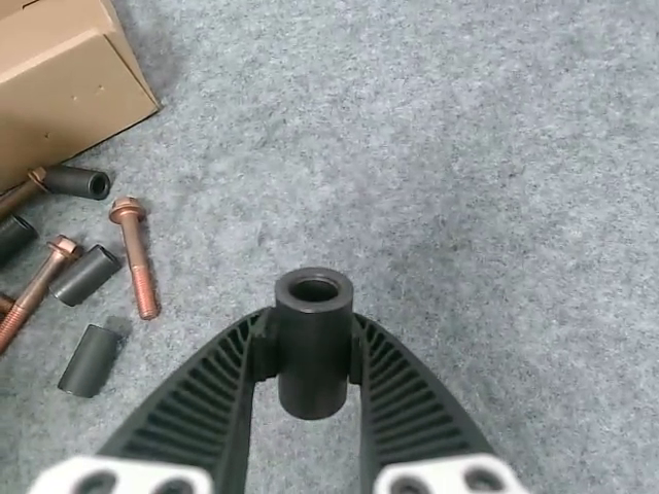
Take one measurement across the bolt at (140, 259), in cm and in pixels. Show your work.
Physical span ≈ 7.4 cm
Opposite edges: (121, 197), (158, 313)
Span in pixels = sqrt((158 - 121)^2 + (313 - 197)^2) = 122 px
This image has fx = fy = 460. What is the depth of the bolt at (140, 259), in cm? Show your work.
Distance from the camera = focal length * physical span / span in pixels = 460 * 7.4 / 122 = 27.9 cm
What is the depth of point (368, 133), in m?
0.29
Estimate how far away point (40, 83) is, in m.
0.26
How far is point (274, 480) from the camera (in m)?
0.22
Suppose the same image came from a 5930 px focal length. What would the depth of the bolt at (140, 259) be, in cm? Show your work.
Distance from the camera = focal length * physical span / span in pixels = 5930 * 7.4 / 122 = 359.7 cm
